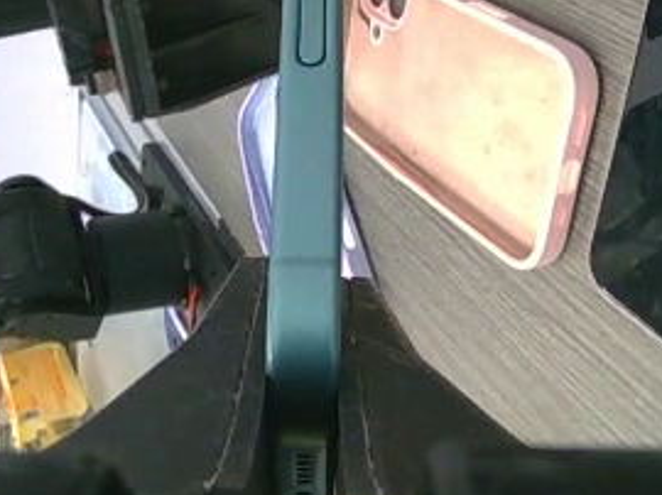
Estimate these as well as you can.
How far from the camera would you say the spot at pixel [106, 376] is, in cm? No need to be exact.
91

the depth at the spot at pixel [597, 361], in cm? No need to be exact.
30

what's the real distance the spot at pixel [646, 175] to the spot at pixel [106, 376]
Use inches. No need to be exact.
28

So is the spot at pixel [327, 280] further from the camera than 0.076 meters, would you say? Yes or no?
Yes.

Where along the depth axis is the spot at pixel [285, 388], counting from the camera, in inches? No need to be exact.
4

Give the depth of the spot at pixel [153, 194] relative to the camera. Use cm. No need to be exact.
66

